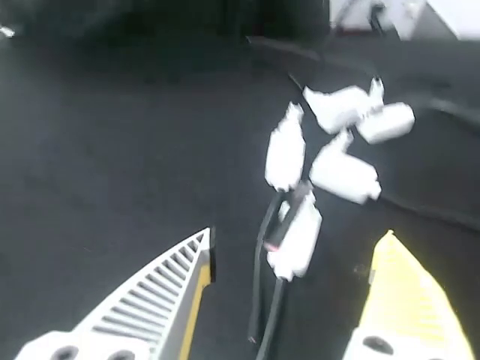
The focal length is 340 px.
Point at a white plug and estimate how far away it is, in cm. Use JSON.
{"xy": [286, 153], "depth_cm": 28.8}
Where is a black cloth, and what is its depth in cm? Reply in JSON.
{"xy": [133, 142], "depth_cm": 32.6}
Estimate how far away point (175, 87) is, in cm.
37.3
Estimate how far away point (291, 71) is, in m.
0.386
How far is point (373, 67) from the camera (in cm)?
38.9
